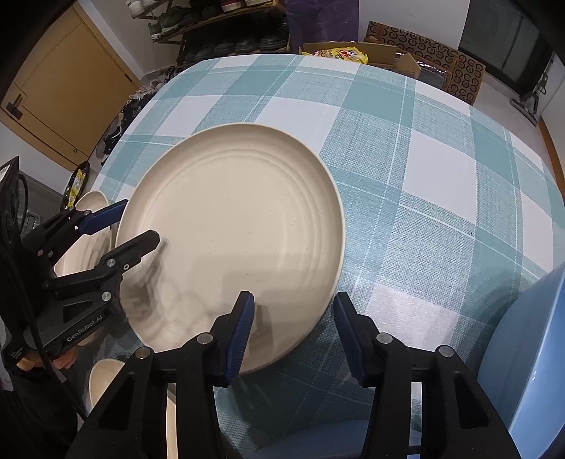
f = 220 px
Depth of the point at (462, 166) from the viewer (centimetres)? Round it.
About 15 cm from the camera.

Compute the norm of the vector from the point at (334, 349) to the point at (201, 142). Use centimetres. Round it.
Somewhere around 20 cm.

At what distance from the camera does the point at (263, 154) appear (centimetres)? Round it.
Looks like 16 cm.

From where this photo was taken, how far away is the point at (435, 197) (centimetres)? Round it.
Looks like 15 cm.

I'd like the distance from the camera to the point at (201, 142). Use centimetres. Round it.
17 cm, roughly.

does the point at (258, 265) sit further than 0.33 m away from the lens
no

